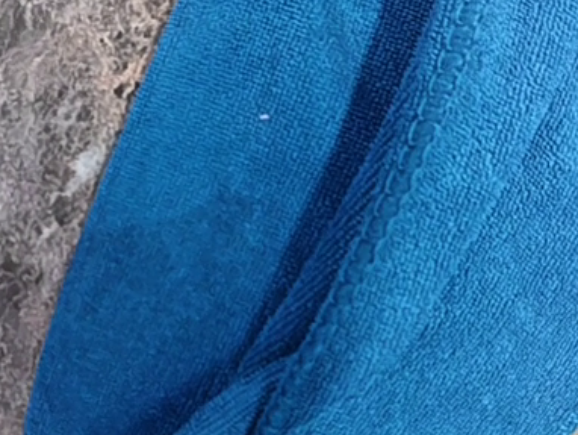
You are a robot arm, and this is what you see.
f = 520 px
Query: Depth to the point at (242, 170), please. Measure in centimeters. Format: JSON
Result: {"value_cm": 11.3}
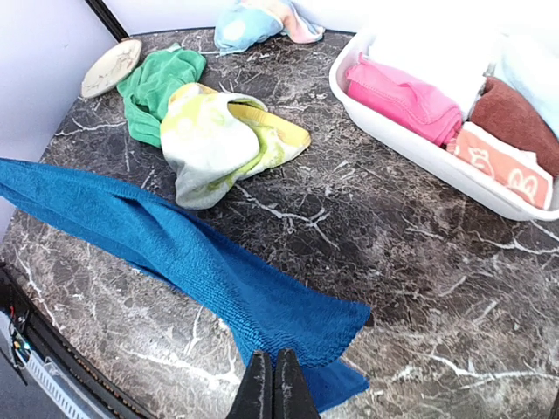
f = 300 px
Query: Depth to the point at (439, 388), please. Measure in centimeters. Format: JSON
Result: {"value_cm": 26.1}
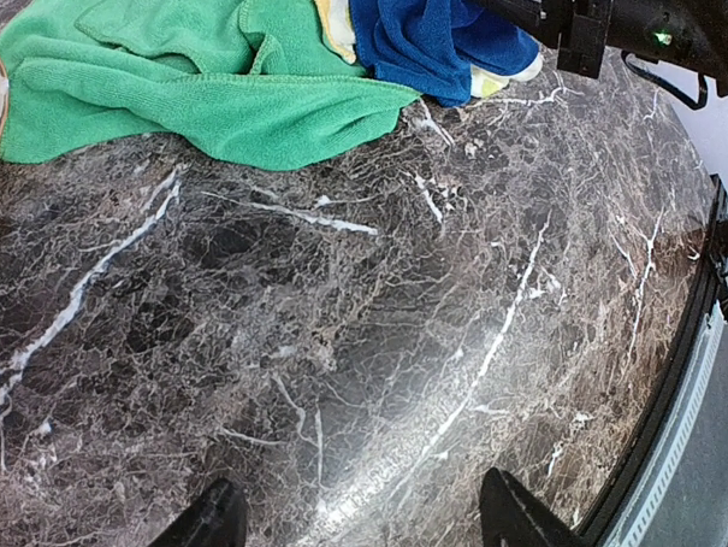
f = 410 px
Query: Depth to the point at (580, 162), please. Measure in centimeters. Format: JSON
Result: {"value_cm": 39.7}
